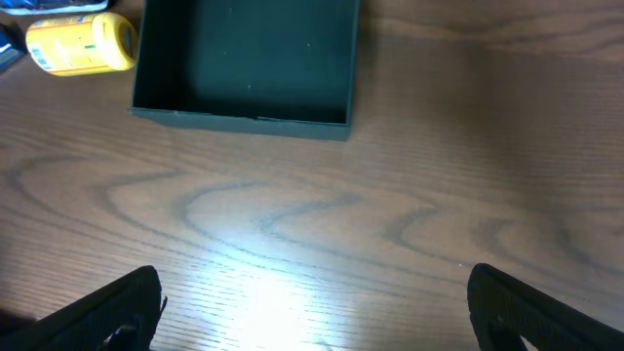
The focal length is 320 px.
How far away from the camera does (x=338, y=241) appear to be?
340 mm

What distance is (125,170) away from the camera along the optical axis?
14.14 inches

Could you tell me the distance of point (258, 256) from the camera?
0.344 m

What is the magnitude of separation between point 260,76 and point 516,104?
27.7cm

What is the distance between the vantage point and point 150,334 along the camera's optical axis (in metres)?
0.093

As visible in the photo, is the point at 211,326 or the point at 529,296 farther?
the point at 211,326

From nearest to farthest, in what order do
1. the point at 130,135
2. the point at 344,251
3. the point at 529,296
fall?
1. the point at 529,296
2. the point at 344,251
3. the point at 130,135

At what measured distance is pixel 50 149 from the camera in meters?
0.366

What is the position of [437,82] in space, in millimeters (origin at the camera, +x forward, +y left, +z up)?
(341, -138, 99)

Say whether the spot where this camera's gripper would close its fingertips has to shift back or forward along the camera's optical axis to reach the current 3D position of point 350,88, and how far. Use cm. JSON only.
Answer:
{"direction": "forward", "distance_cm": 19.3}

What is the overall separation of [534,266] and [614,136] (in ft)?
0.522

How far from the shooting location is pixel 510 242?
328 mm

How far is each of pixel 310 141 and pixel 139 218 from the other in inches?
8.31

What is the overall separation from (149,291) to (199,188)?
0.271m

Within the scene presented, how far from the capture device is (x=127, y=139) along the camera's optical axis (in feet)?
1.183

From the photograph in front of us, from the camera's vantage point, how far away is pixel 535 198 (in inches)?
12.93

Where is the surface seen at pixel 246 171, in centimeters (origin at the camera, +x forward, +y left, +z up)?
(35.0, 6.9, 0.3)

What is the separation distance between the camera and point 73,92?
368 millimetres

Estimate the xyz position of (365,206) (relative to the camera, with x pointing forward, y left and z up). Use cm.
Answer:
(34.0, -6.0, -3.4)

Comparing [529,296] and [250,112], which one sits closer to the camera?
[529,296]

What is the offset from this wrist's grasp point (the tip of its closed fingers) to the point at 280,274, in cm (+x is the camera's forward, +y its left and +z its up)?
(24.7, 3.1, -7.4)

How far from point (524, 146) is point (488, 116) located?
4.8 centimetres

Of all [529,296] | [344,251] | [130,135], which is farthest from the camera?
[130,135]

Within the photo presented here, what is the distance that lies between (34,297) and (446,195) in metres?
0.475

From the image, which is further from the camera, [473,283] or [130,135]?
[130,135]

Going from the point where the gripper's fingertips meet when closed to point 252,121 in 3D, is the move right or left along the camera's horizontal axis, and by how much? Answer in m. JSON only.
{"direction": "left", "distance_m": 0.051}

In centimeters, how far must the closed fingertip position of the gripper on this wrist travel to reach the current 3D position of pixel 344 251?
25.1
